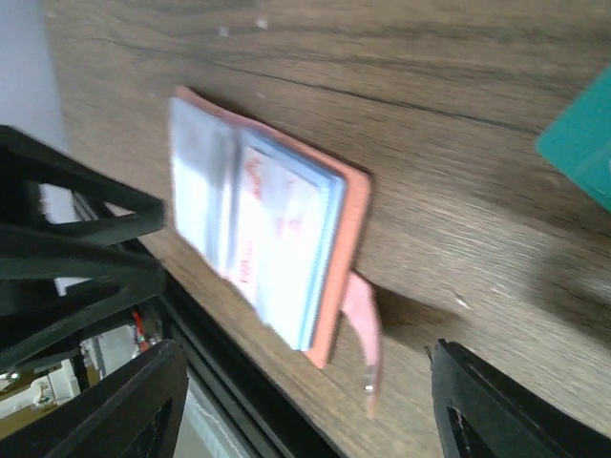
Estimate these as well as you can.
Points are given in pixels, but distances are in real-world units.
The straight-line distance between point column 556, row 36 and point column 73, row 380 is 59.2 inches.
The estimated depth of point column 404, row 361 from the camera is 5.9 inches.
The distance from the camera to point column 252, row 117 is 7.3 inches.
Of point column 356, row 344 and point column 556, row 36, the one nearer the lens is point column 556, row 36.
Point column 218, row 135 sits 7.6 inches from the camera.
